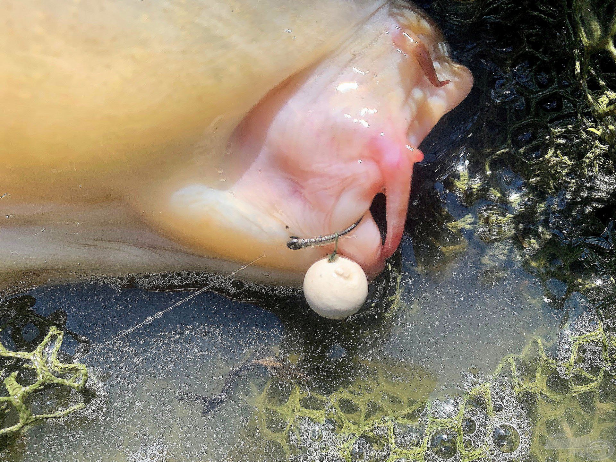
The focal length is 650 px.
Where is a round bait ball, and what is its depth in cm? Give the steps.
Position in the image: (336, 287)
Endpoints: (303, 285), (367, 289)
Span in the image = √((367 − 303)² + (289 − 285)²) = 64 px
Actual span ≈ 1.5 cm
Distance from the camera = focal length × actual span / span in the image = 650 × 1.5 / 64 = 15.2 cm
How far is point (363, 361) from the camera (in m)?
0.165
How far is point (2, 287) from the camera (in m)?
0.176
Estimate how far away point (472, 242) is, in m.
0.178
